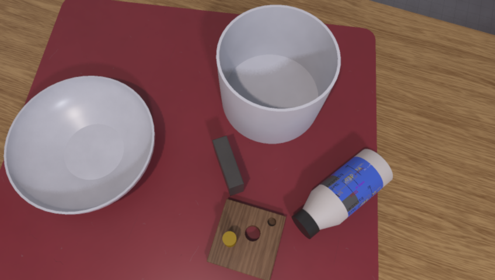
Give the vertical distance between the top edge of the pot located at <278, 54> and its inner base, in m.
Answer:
0.088
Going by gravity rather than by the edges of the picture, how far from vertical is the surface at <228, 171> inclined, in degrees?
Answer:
90
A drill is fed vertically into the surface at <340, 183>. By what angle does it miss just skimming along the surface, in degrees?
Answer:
64
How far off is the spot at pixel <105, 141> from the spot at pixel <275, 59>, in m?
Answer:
0.237
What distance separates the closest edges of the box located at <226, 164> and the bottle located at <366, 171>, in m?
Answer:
0.060
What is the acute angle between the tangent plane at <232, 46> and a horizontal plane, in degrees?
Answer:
89
